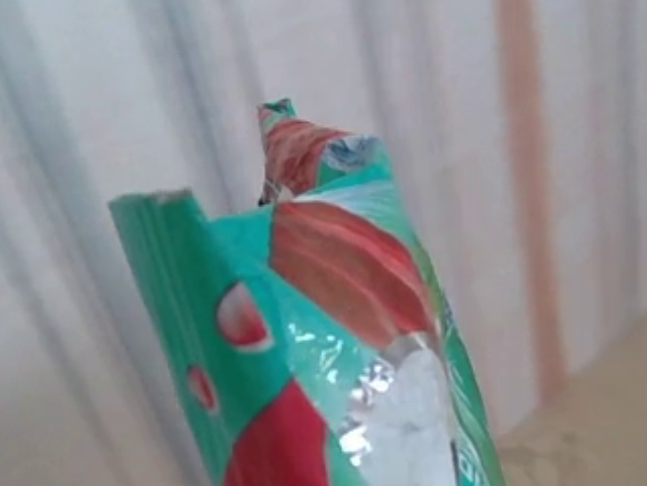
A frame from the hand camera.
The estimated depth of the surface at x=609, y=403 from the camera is 71 cm.
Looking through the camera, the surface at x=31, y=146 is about 41 cm away.
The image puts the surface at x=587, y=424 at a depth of 70 cm.
